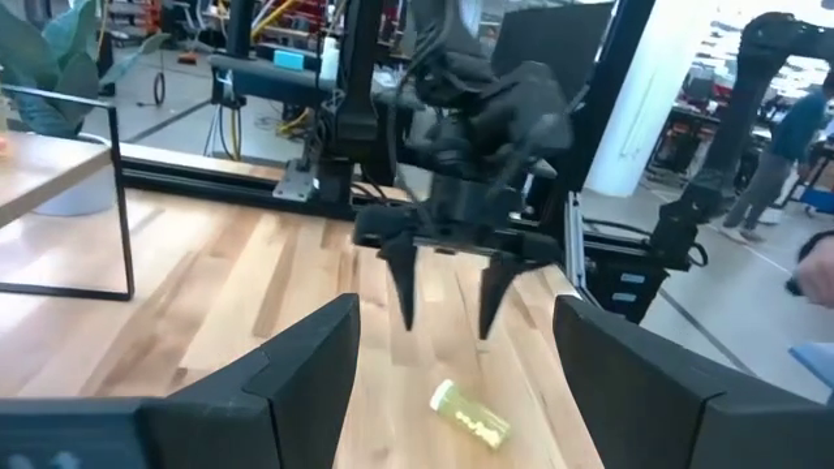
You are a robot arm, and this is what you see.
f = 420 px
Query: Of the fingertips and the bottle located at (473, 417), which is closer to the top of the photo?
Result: The fingertips are closer to the top edge than the bottle located at (473, 417).
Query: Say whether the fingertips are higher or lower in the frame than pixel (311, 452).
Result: In the frame, the fingertips appear higher than pixel (311, 452).
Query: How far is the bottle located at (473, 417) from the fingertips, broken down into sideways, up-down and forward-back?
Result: Move 3.3 centimeters to the right, 20.4 centimeters down and 18.2 centimeters forward.
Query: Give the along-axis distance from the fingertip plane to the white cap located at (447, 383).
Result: 21.4 centimeters ahead.
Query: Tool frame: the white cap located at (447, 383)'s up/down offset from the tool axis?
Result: Just 19.5 centimeters down.
